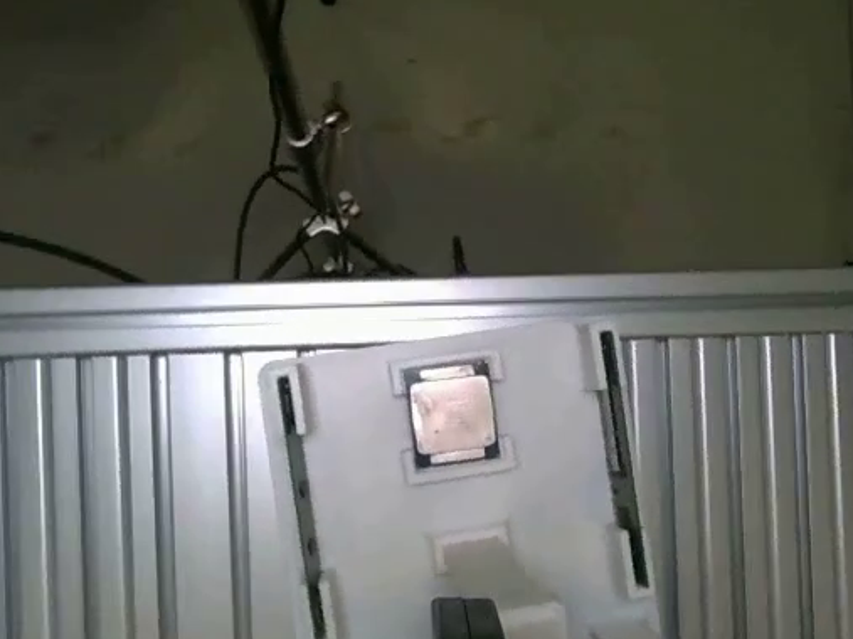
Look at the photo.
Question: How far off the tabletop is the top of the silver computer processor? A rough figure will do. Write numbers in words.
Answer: two centimetres

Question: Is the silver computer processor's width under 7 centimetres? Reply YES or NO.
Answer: YES

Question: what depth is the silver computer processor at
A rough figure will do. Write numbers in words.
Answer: thirty-four centimetres

